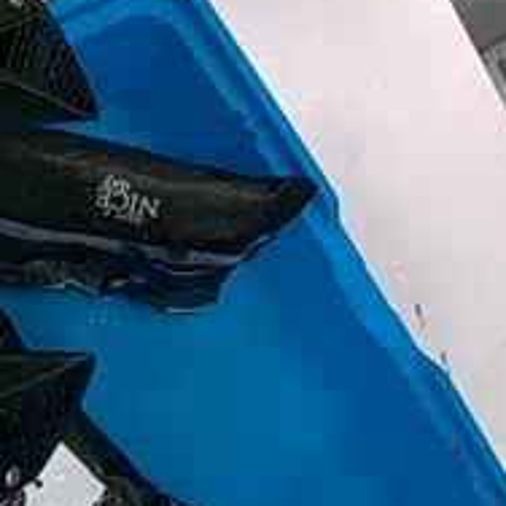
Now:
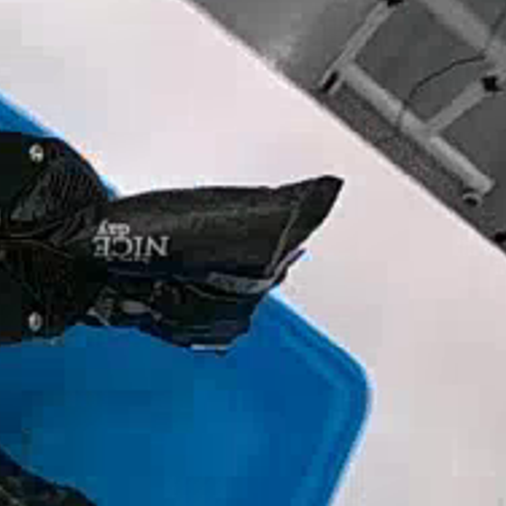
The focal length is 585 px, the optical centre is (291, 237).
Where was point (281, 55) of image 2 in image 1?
hidden
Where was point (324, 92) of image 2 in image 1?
hidden
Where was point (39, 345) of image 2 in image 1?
hidden
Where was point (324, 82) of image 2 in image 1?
hidden
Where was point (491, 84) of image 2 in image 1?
out of view
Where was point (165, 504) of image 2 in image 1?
out of view
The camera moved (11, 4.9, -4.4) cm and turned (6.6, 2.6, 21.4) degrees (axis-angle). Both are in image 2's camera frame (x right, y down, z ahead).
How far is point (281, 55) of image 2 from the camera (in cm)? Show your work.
In image 1: hidden, so can't triangulate
Depth ≈ 146.8 cm
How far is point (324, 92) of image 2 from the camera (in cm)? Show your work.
In image 1: hidden, so can't triangulate
Depth ≈ 147.0 cm
